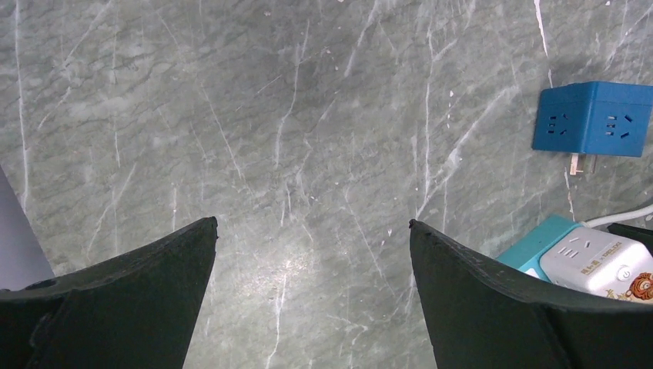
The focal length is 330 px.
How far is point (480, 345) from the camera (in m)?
0.081
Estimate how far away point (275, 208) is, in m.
0.315
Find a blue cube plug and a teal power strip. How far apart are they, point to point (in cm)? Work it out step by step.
Blue cube plug: at (592, 113), depth ≈ 26.8 cm
Teal power strip: at (522, 255), depth ≈ 32.3 cm
Gap across the image ≈ 13.0 cm
Depth gap = 32.3 - 26.8 = 5.5 cm
Straight-line distance = sqrt(gap across the image^2 + depth gap^2) = sqrt(13.0^2 + 5.5^2) = 14.1 cm
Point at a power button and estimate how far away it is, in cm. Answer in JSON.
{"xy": [624, 272], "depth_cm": 26.1}
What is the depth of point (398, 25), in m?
0.299
